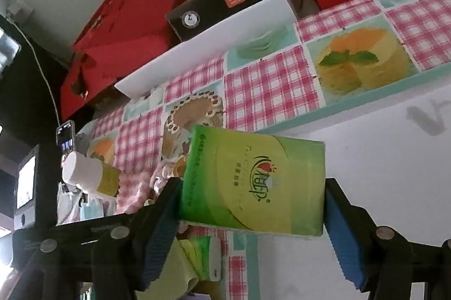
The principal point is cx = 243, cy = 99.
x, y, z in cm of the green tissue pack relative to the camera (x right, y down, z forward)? (0.2, 2.9, 10.6)
